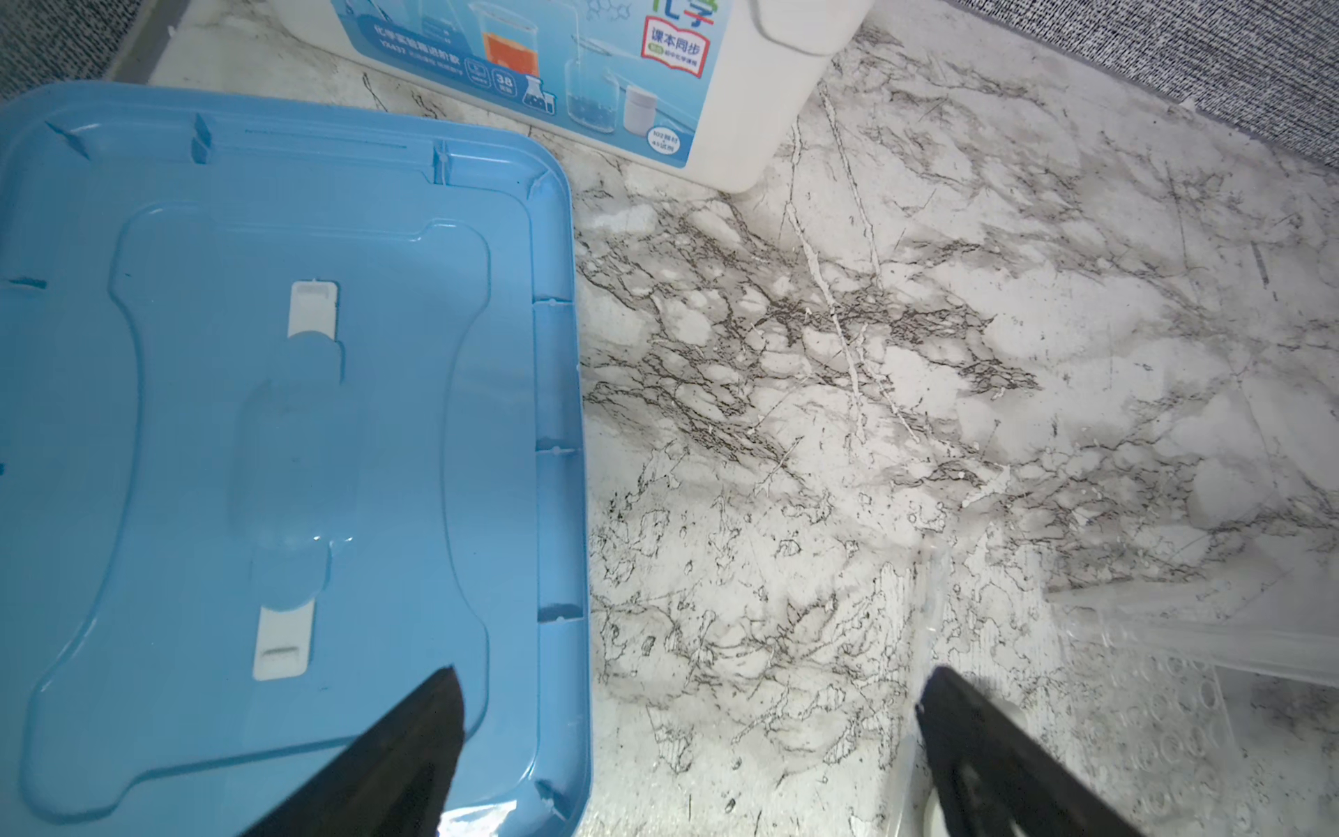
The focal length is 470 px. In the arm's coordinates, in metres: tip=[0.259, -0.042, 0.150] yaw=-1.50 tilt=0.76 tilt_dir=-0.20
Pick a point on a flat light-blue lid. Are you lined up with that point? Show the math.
Flat light-blue lid: pixel (217, 434)
Going straight down, the gripper lands at: (611, 620)
Gap right in the image ≈ -0.173 m
Gap up in the image ≈ 0.077 m
Image right, in the arm's axes = (cos(yaw), sin(yaw)) = (cos(-1.50), sin(-1.50)) = (0.071, -0.997)
Image up, in the arm's axes = (-sin(yaw), cos(yaw)) = (0.997, 0.071)
Move = gap right · image right + gap up · image up = -0.173 · (0.071, -0.997) + 0.077 · (0.997, 0.071) = (0.064, 0.178) m
Goal = tip + move = (0.259, -0.042) + (0.064, 0.178) = (0.323, 0.136) m
Length of the move = √(0.064² + 0.178²) = 0.189 m
Lined up (within 0.02 m)? 0.189 ≥ 0.02, so no
